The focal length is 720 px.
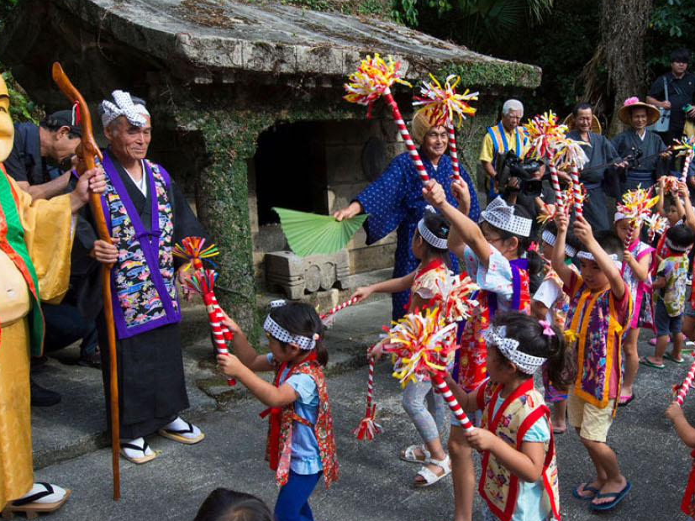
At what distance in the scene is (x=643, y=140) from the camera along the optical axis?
25.0 ft

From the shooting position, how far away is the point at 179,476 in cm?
414

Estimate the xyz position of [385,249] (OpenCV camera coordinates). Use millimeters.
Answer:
(441, -129, 8253)

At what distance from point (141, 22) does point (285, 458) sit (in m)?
3.44

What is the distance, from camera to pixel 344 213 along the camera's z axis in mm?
4187

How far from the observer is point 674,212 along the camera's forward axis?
18.4 ft

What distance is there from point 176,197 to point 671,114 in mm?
7391

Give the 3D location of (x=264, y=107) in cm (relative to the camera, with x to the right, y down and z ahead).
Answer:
(-64, -119, 569)

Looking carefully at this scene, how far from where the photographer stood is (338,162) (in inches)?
301

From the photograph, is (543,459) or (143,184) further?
(143,184)

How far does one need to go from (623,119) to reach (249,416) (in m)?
5.42

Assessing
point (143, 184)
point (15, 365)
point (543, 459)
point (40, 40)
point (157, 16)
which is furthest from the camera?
point (40, 40)

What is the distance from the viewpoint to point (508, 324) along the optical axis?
259cm

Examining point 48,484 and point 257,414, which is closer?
point 48,484

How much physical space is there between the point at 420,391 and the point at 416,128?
68.2 inches

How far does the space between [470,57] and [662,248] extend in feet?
8.16

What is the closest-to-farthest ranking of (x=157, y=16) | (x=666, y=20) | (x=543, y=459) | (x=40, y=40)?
1. (x=543, y=459)
2. (x=157, y=16)
3. (x=40, y=40)
4. (x=666, y=20)

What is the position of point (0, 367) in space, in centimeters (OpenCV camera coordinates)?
(-160, 50, 344)

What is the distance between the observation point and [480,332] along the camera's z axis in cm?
372

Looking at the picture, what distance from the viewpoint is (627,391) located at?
16.0 feet

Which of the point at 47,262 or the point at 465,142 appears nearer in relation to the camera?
the point at 47,262

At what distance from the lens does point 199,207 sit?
571 cm

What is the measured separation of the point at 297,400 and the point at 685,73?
8519 mm
